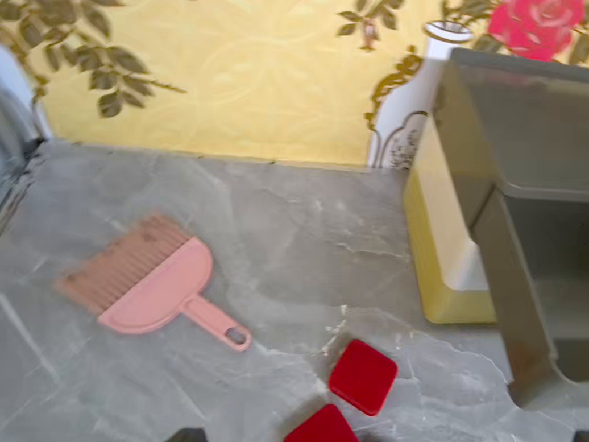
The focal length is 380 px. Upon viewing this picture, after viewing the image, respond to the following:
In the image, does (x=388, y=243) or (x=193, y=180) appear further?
(x=193, y=180)

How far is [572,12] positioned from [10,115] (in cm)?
70.7

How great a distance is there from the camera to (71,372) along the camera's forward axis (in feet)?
1.315

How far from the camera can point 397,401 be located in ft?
1.229

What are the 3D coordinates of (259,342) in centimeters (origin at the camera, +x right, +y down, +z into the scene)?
(-3.3, 12.0, 41.6)

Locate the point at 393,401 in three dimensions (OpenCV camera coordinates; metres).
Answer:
(0.103, 0.175, 0.374)

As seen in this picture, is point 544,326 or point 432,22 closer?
point 544,326

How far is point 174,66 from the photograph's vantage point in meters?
0.516

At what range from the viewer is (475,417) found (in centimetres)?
36.1

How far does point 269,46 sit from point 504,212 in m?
0.348

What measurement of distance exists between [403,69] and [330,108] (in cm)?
11.2

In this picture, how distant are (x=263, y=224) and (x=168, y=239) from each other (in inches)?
4.28

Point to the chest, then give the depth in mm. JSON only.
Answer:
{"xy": [558, 141], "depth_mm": 309}

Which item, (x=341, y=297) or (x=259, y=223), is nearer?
(x=341, y=297)

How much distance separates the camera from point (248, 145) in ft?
1.952

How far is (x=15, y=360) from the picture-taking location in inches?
16.06

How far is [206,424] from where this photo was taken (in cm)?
36.9

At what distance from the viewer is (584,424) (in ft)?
1.150
